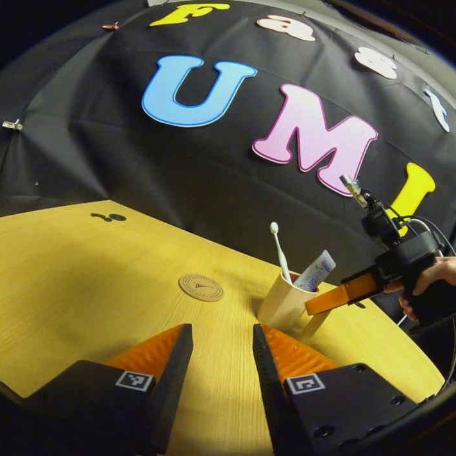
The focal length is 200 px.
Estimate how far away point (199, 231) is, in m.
0.67
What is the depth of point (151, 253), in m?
0.45
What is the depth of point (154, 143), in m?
0.54
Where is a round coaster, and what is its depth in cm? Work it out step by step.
Position in the image: (197, 286)
Edges: (179, 279), (223, 295)
Span in pixels = sqrt((223 - 179)^2 + (295 - 279)^2) = 47 px
True span: about 9.5 cm
Depth = focal length * true span / span in pixels = 200 * 9.5 / 47 = 40.4 cm
